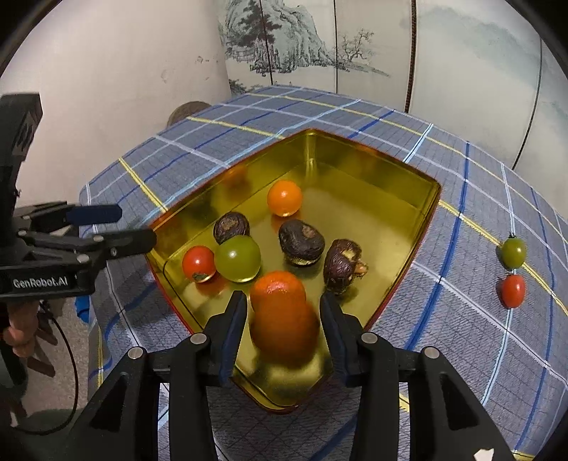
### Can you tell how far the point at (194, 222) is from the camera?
20.1 cm

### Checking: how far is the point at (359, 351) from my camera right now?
7.1 cm

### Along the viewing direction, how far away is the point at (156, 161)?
34.9 cm

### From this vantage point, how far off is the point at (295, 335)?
10.6 cm

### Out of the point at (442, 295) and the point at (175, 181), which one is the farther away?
the point at (175, 181)

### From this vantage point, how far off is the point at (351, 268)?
14.1 cm

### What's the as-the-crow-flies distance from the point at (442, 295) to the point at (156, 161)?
47.7 cm

